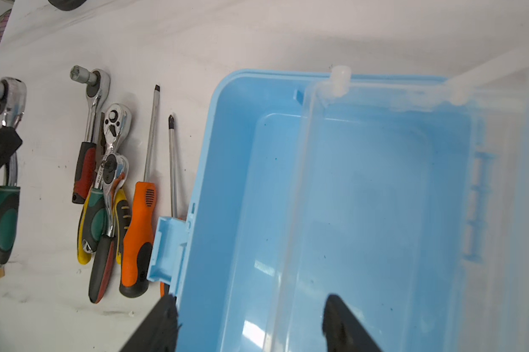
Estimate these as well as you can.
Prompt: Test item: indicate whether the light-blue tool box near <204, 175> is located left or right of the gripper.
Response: Left

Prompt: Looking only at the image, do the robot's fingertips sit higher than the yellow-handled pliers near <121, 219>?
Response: No

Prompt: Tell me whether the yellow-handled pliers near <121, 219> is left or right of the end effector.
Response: Left

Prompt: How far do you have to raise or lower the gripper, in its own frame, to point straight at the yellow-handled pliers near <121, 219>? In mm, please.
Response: Down 103 mm

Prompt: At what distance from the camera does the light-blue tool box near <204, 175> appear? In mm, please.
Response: 194 mm

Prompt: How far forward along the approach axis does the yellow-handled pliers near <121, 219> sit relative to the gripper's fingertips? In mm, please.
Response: 173 mm

